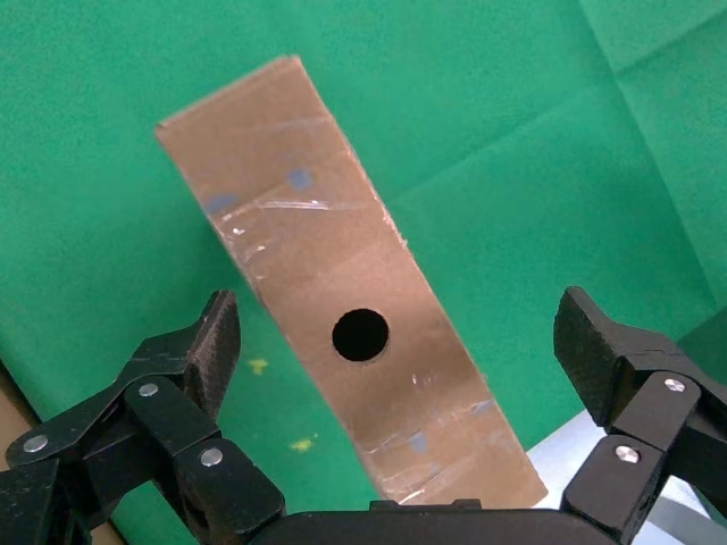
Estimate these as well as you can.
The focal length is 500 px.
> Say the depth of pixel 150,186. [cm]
35.9
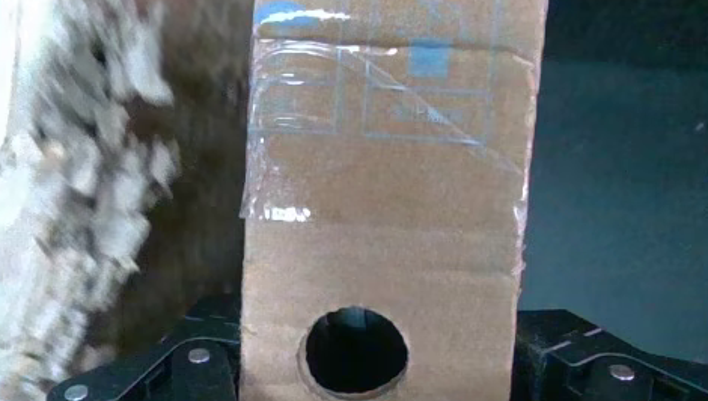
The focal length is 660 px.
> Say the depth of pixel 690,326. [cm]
41.6
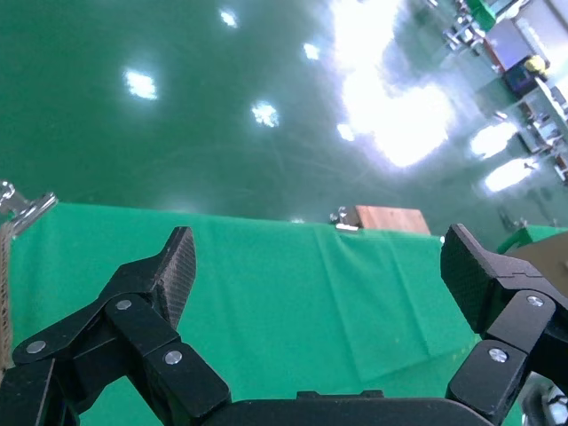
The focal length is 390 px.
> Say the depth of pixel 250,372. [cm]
59.6
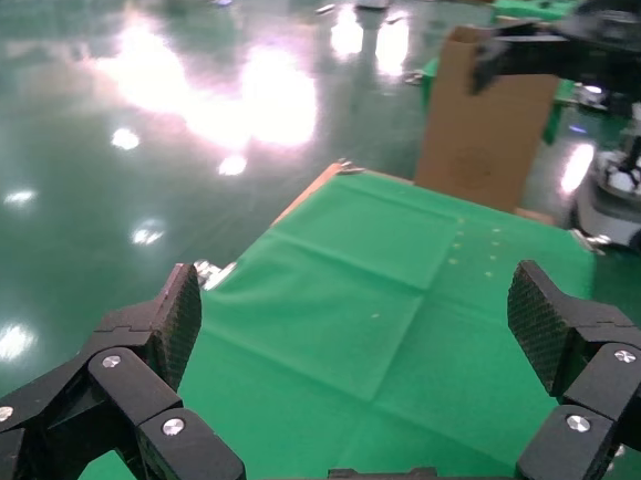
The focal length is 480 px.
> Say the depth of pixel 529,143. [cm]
167.8
